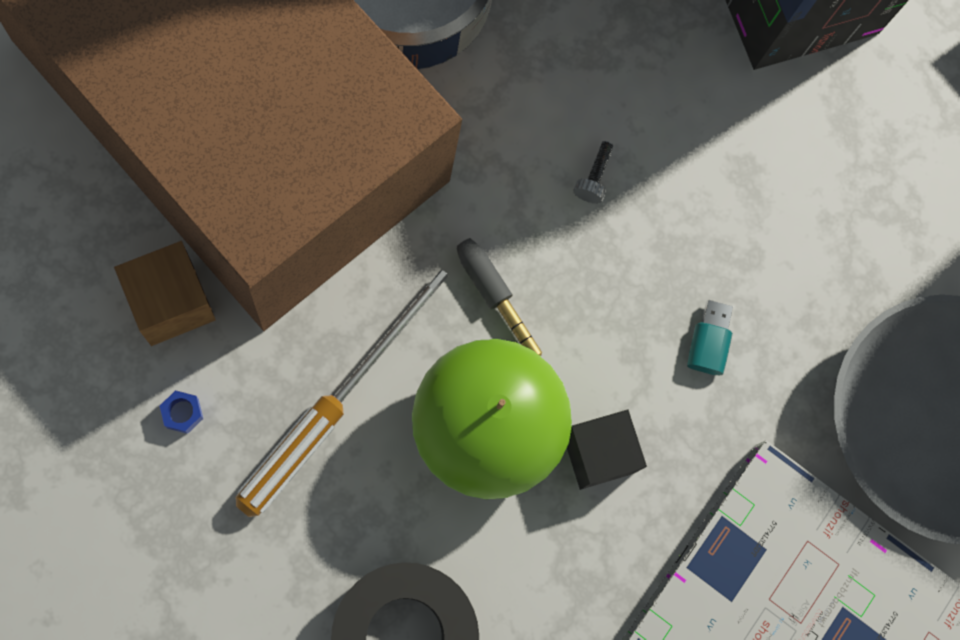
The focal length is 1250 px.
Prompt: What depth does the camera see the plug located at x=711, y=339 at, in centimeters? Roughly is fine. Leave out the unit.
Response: 56

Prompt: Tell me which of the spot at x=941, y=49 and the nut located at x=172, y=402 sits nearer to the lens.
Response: nut located at x=172, y=402

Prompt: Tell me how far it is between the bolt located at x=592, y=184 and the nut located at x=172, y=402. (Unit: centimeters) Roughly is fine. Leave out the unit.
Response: 21

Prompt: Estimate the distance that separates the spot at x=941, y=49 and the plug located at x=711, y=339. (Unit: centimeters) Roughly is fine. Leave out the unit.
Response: 20

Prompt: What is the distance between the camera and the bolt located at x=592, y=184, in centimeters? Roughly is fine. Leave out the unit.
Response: 57

